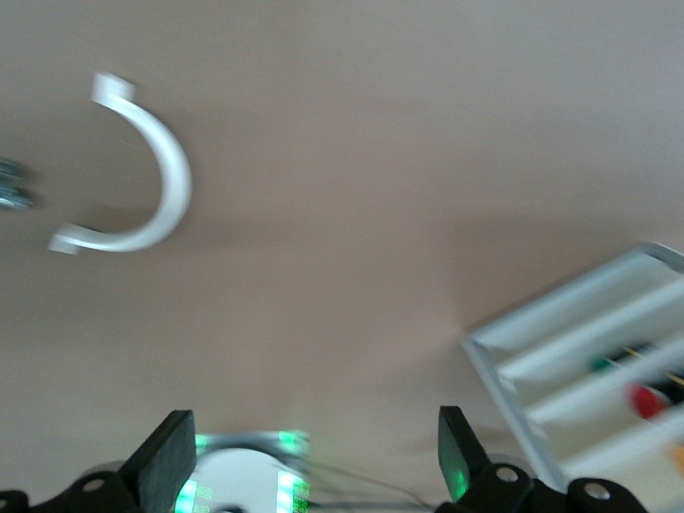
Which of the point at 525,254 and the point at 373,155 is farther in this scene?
the point at 525,254

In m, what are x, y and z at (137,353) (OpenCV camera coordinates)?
(-0.271, 0.120, 0.537)

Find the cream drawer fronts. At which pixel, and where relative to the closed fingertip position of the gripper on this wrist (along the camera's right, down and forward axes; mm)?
[599,353], offset (319, 50, 336)

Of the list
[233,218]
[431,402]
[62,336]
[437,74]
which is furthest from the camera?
[431,402]

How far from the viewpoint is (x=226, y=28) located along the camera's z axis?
1.251 ft

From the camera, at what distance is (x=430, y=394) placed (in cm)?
63.3

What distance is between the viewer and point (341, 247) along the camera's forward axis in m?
0.500

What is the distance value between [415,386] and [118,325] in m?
0.418

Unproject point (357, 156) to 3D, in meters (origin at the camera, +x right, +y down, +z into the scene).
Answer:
(0.013, -0.114, 0.451)

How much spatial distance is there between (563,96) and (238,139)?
1.154ft

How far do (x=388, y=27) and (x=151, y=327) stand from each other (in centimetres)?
44.0

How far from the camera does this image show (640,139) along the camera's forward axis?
0.479 m

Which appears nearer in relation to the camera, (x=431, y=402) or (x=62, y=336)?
(x=62, y=336)

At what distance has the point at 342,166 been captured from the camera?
0.454 meters

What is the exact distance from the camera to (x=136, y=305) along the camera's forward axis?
0.504m

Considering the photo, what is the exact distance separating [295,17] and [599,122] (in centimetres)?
35.0

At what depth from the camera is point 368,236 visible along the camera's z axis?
498mm

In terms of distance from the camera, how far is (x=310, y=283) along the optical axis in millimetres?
519
